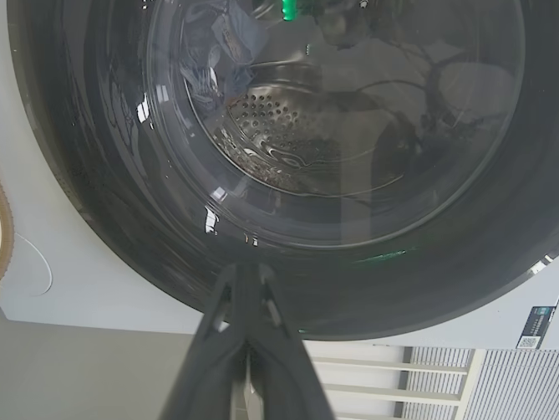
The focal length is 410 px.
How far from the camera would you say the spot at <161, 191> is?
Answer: 36.0 cm
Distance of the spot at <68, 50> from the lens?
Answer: 28.7 cm
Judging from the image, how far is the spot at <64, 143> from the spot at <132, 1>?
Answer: 12.4 cm
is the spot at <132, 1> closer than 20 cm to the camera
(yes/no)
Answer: no
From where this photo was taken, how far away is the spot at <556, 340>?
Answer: 44.0 cm
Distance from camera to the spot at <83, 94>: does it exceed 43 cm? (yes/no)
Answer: no
